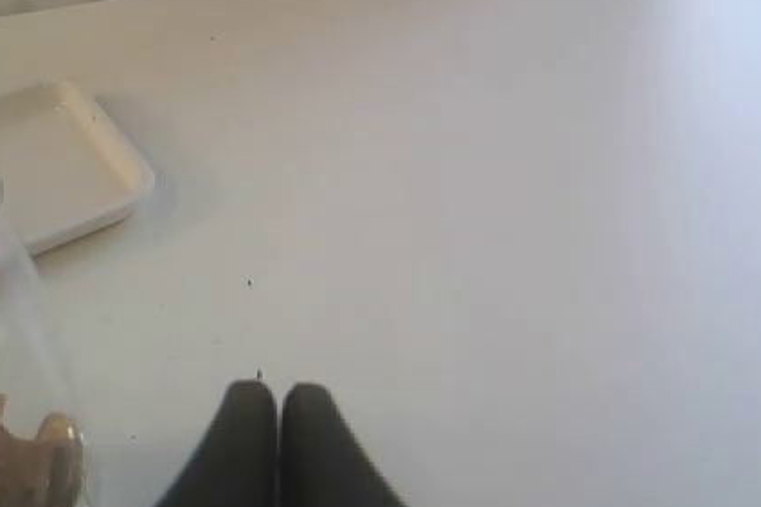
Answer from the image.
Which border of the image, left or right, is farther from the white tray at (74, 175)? right
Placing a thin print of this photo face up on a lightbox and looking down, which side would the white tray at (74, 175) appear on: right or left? left
